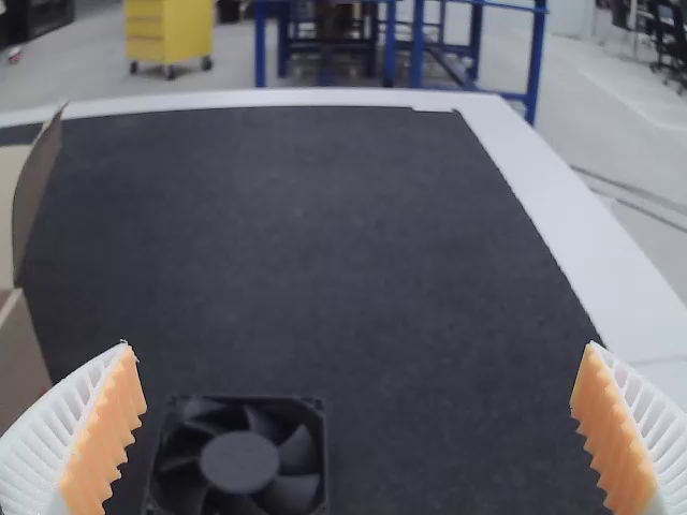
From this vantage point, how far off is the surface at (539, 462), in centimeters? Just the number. 32.8
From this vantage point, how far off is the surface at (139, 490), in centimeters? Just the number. 29.9
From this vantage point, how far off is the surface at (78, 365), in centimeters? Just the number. 38.8
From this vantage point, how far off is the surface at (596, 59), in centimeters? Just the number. 554.4
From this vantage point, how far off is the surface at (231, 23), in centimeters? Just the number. 576.8
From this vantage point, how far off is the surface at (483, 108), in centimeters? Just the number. 105.1
